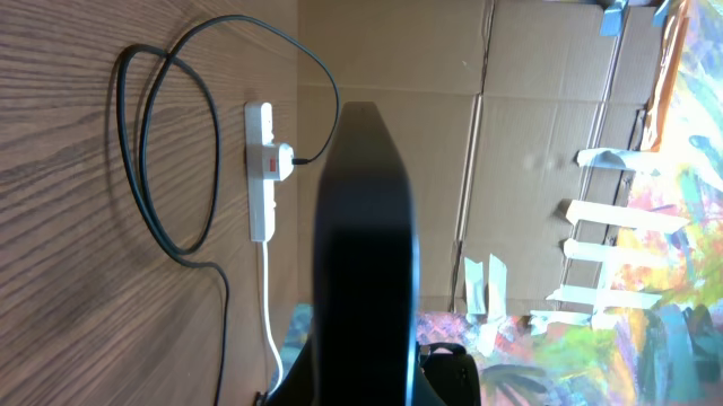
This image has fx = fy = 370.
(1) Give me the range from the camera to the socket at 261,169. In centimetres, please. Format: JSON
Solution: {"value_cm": 51.4}
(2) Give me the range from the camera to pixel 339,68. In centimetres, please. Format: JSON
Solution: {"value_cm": 87.0}
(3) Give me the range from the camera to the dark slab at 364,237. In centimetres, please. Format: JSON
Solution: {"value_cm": 5.6}
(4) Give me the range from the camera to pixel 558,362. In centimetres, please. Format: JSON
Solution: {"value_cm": 111.5}
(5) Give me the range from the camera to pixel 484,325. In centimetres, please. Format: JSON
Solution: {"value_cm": 107.7}
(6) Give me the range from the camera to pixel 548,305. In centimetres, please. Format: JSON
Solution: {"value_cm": 105.6}
